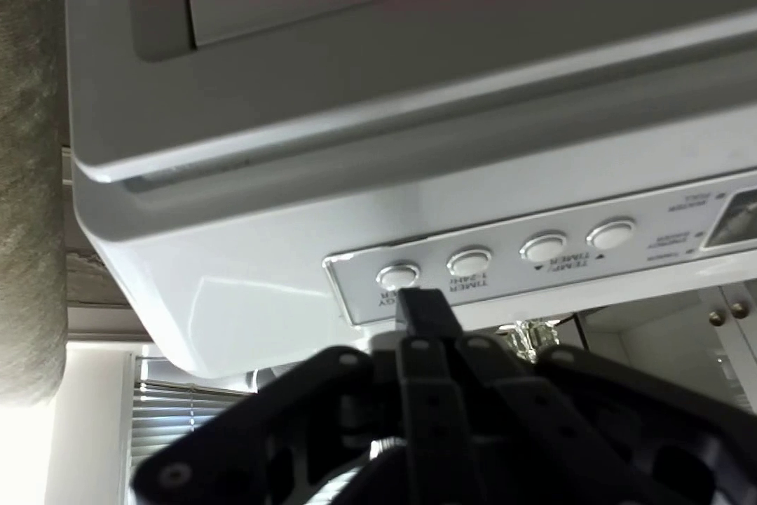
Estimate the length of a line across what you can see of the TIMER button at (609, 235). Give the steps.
True size ≈ 1.5 cm
Opposite edges: (588, 242), (634, 227)
Size in the image = √((634 − 588)² + (242 − 227)²) = 48 px
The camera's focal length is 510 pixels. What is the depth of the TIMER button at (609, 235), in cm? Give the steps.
Distance from the camera = focal length × true size ÷ size in the image = 510 × 1.5 ÷ 48 = 15.9 cm
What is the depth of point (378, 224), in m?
0.164
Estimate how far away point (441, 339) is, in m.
0.133
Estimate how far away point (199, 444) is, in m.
0.093
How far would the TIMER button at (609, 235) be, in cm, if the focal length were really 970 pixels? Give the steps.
Distance from the camera = focal length × true size ÷ size in the image = 970 × 1.5 ÷ 48 = 30.3 cm
